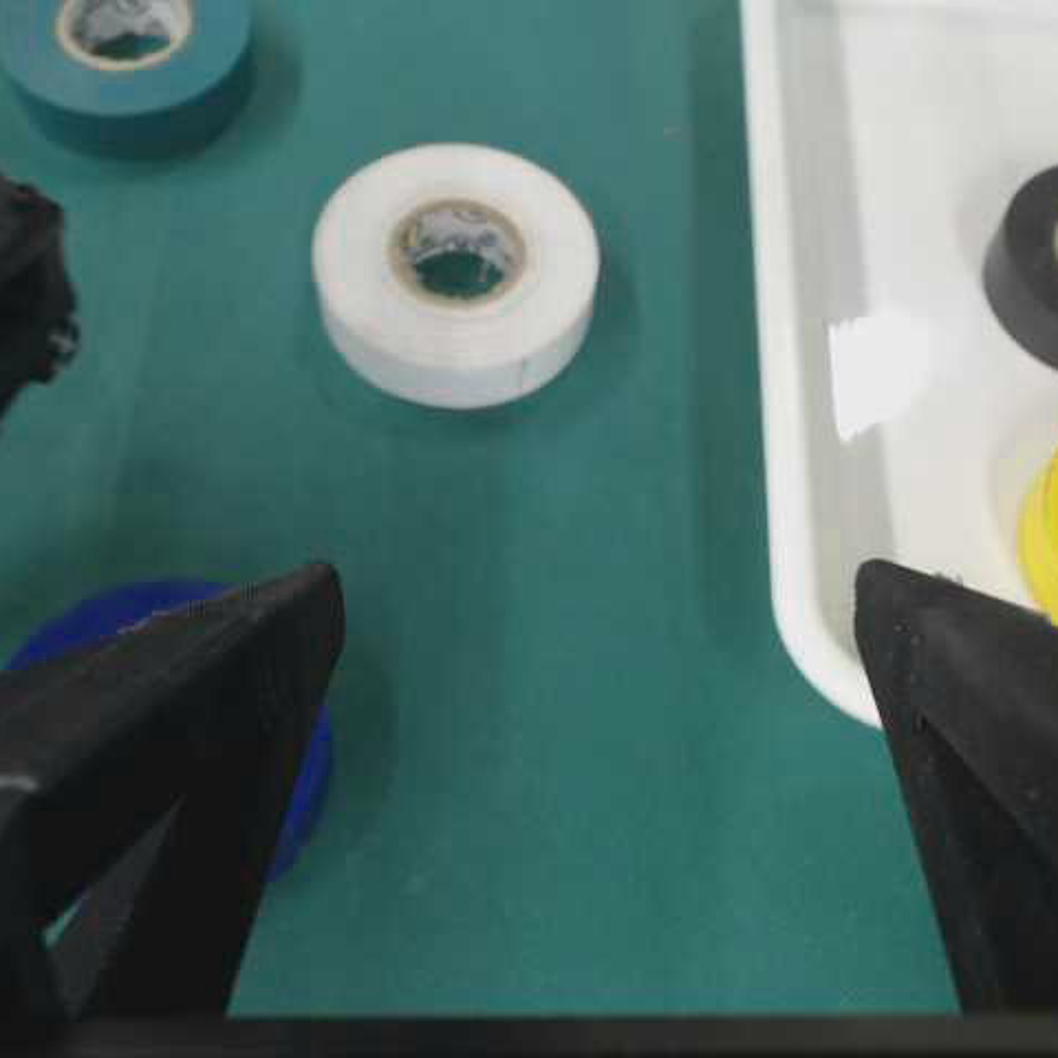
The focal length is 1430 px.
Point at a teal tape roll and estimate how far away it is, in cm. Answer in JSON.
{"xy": [126, 78], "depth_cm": 39.7}
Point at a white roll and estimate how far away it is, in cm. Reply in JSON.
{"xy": [455, 252], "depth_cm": 39.8}
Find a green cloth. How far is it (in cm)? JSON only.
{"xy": [600, 810], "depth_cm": 32.9}
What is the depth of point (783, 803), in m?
0.335
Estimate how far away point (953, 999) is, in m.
0.316
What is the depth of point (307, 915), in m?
0.311
